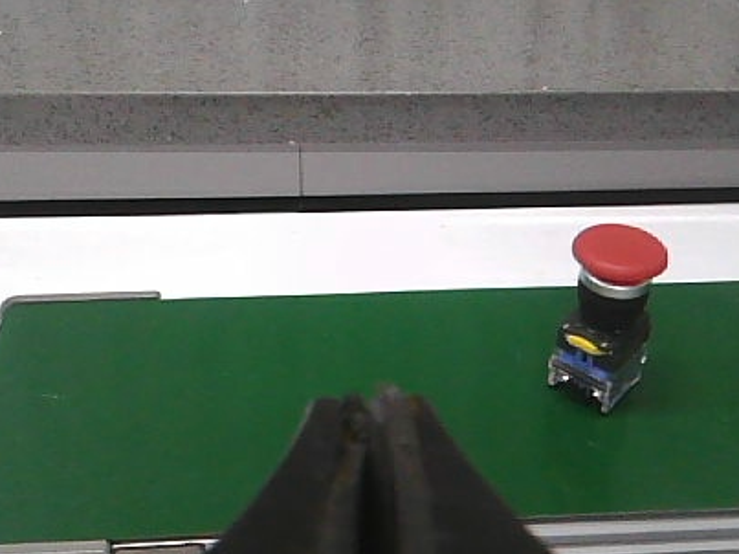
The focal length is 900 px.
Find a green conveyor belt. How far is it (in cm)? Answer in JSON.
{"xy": [121, 419], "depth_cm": 38.8}
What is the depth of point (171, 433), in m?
0.381
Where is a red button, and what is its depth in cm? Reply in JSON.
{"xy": [618, 254], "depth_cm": 36.6}
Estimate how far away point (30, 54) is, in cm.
65.6
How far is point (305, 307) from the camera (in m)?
0.459
